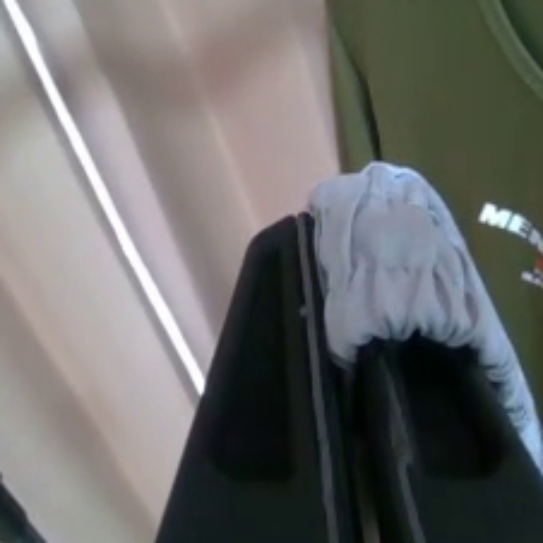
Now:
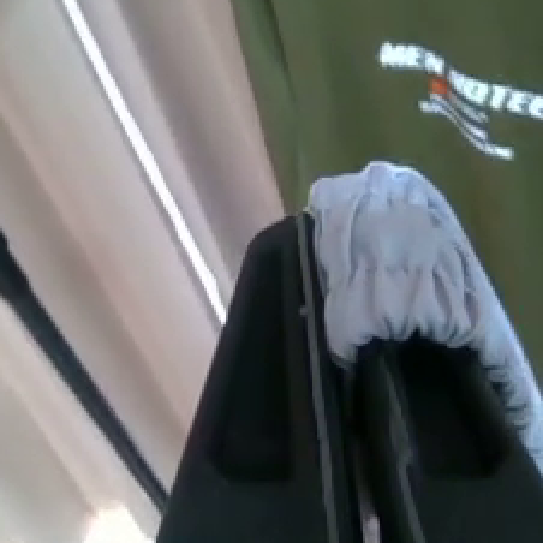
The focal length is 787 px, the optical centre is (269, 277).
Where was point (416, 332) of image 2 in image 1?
on the gripper
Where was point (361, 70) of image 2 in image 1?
hidden
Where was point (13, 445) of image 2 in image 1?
out of view
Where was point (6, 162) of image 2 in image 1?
out of view
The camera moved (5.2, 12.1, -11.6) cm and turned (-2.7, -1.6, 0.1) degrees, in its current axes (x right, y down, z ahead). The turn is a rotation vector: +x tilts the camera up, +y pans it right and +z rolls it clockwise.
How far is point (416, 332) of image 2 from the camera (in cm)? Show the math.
Same point in image 1: it moves with the camera, so can't triangulate
Depth: about 8.8 cm
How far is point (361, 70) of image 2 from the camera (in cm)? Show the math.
Same point in image 1: hidden, so can't triangulate
Depth: about 65.1 cm
